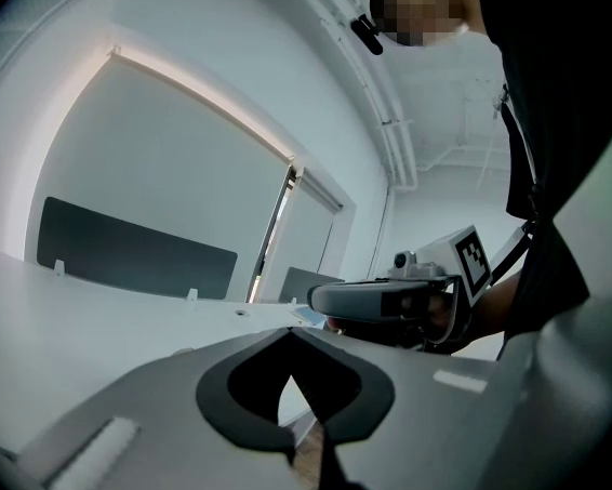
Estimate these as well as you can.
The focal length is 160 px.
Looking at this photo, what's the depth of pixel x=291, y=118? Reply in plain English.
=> Looking through the camera, pixel x=291, y=118 is about 0.89 metres away.
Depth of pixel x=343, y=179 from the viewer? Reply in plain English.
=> The distance from the camera to pixel x=343, y=179 comes out to 1.45 metres.
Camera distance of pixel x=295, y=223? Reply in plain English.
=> The distance from the camera to pixel x=295, y=223 comes out to 1.33 metres.
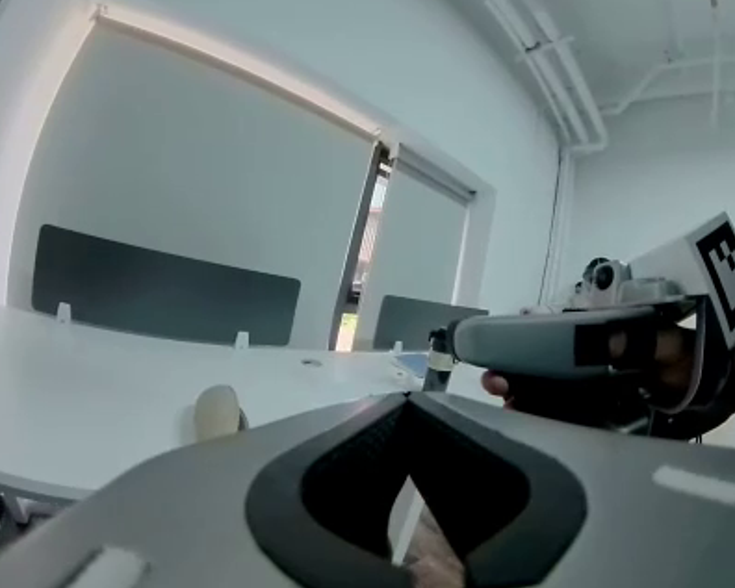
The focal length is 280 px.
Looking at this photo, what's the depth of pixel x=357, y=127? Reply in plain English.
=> Looking through the camera, pixel x=357, y=127 is about 1.16 metres away.
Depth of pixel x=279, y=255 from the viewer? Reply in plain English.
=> The distance from the camera to pixel x=279, y=255 comes out to 1.10 metres.
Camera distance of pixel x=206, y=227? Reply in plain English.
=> The distance from the camera to pixel x=206, y=227 comes out to 0.93 metres.
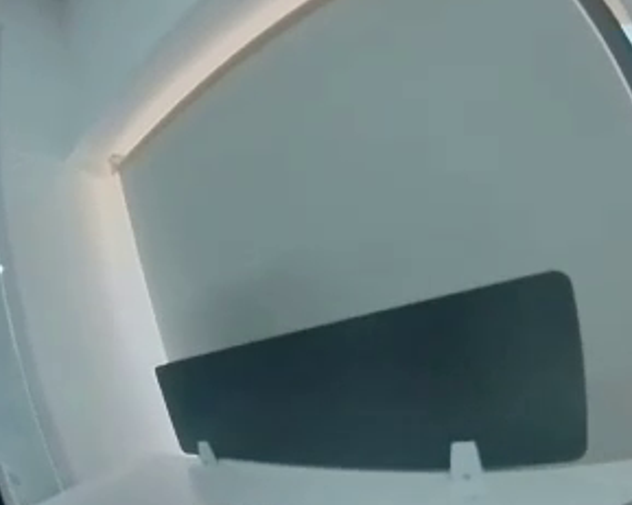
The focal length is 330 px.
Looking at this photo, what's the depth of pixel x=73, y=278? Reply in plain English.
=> Looking through the camera, pixel x=73, y=278 is about 0.82 metres away.
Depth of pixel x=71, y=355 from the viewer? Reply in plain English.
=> The distance from the camera to pixel x=71, y=355 comes out to 0.73 metres.
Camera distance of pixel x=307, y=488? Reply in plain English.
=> The distance from the camera to pixel x=307, y=488 comes out to 0.44 metres.
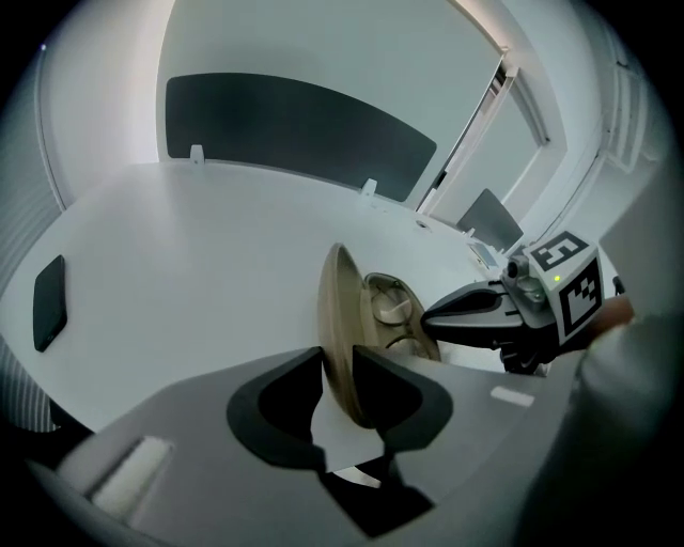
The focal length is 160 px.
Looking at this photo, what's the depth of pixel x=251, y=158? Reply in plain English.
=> Looking through the camera, pixel x=251, y=158 is about 0.36 metres away.
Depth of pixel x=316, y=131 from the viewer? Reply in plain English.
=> The distance from the camera to pixel x=316, y=131 comes out to 0.34 metres.
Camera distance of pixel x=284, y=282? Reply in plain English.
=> The distance from the camera to pixel x=284, y=282 comes out to 0.19 metres.
